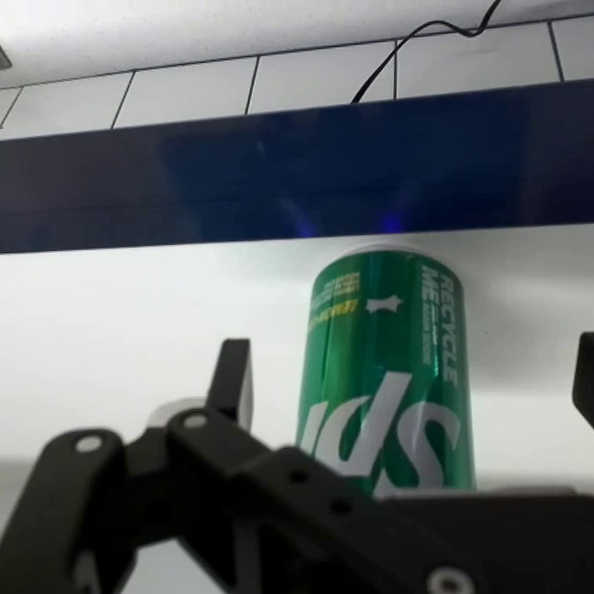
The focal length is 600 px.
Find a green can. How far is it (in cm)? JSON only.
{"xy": [384, 411], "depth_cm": 17.7}
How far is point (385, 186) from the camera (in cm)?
22.3
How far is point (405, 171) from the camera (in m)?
0.23
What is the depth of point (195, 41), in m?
0.90
